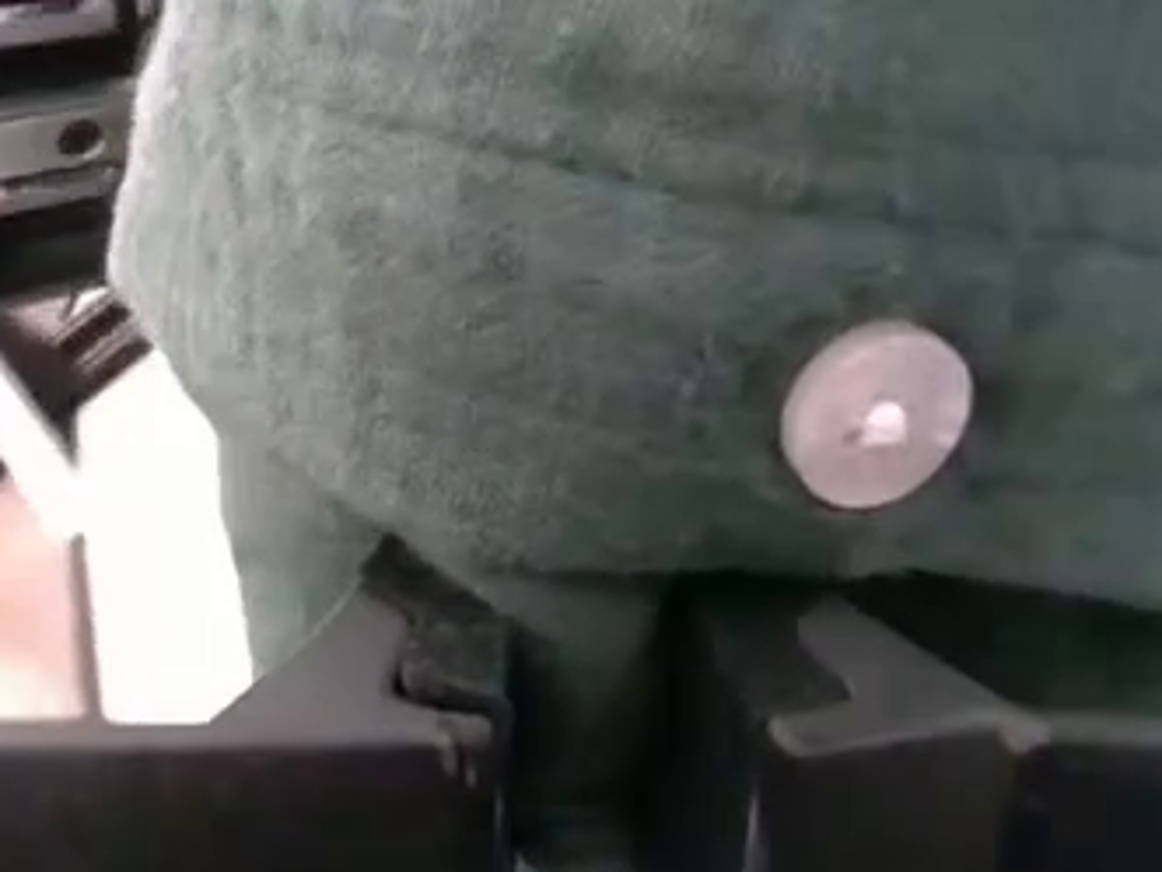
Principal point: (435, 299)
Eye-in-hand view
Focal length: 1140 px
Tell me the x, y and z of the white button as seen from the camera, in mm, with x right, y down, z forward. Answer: (29, 6, 74)
